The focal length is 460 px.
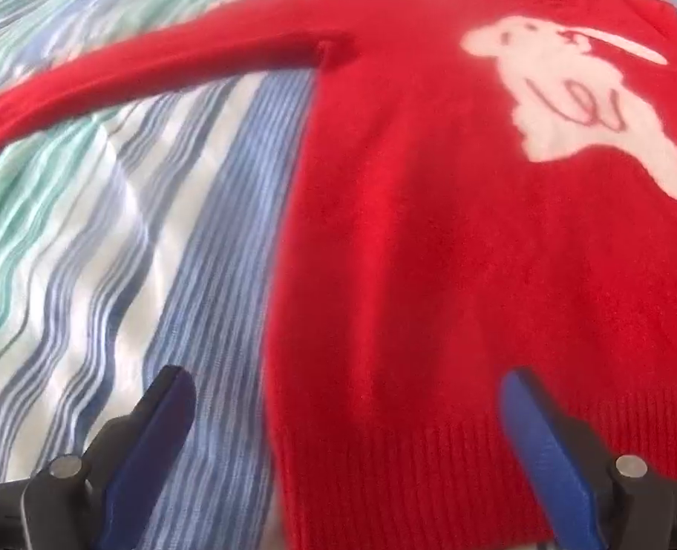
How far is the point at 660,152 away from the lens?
0.22 metres

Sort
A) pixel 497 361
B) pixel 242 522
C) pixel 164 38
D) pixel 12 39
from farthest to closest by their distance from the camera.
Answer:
pixel 12 39 > pixel 164 38 > pixel 497 361 > pixel 242 522

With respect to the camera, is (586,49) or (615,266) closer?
(615,266)

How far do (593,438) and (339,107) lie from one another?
0.22 m

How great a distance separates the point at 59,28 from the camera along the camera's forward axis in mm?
359

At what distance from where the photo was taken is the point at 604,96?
0.25 meters

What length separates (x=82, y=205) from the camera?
0.20 meters

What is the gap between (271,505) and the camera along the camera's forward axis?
13.0 centimetres

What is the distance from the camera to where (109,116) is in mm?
249

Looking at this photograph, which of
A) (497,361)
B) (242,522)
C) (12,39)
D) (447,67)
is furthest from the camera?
(12,39)

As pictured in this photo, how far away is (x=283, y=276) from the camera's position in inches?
7.03

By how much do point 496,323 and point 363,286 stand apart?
0.05 m

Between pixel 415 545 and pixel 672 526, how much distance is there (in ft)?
0.28

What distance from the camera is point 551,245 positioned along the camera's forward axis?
17.9cm

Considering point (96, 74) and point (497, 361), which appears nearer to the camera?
point (497, 361)

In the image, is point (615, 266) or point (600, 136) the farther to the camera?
point (600, 136)

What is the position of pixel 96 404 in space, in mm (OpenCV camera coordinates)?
(-88, 48, 147)

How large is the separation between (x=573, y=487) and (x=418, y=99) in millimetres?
222

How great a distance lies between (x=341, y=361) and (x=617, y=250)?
12.9 cm

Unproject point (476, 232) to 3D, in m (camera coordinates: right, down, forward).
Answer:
(0.058, -0.017, 0.185)

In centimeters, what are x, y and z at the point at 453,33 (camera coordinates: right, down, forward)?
(8.5, -17.6, 29.5)

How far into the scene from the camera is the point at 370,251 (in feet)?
0.60
